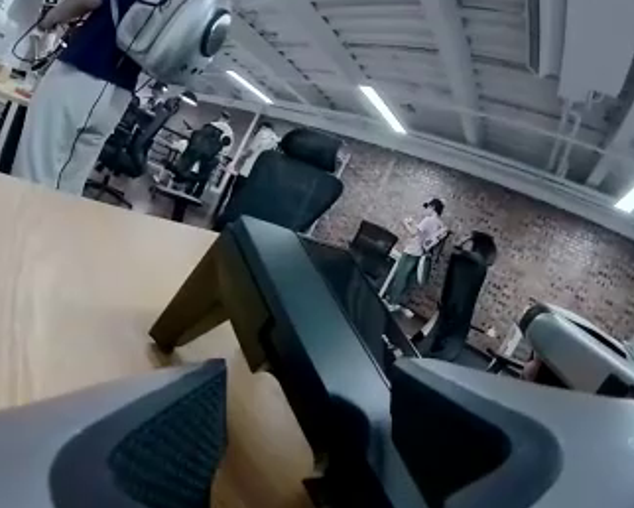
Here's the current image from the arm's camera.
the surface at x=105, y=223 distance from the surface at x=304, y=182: 1.05m
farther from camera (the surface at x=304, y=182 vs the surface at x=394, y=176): The surface at x=394, y=176
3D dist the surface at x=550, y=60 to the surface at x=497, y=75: 1.04m
